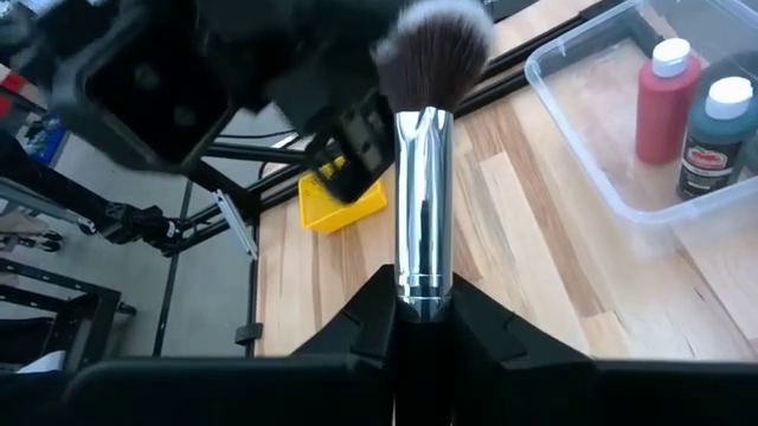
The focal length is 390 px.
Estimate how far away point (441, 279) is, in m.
0.083
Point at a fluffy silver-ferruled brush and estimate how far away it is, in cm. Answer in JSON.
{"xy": [432, 52], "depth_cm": 8.2}
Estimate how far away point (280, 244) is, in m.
0.741
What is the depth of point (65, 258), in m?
2.994
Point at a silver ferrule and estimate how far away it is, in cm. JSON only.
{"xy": [424, 126], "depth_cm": 8.3}
